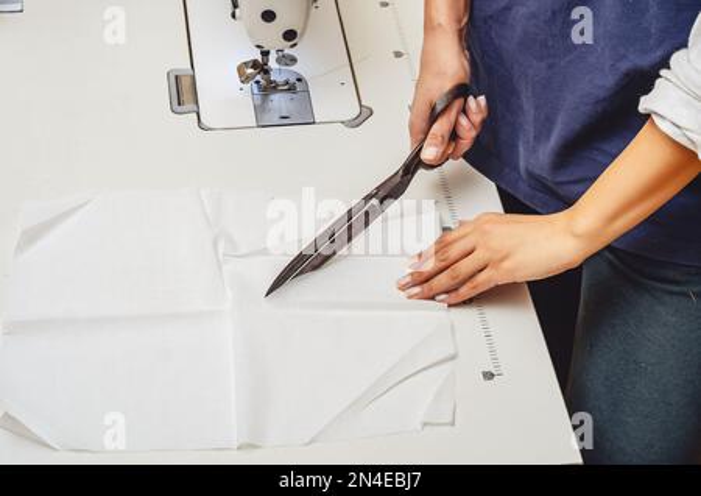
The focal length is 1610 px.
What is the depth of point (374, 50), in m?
1.706
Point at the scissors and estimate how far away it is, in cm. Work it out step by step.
Pixel: (363, 206)
Edges: (267, 297), (471, 89)
Apparent span = sqrt((471 - 267)**2 + (297 - 89)**2) = 291 px
Physical span ~ 26.5 cm
Depth = focal length * physical span / apparent span = 1610 * 26.5 / 291 = 146.6 cm
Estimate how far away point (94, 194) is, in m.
1.494
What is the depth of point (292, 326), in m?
1.390
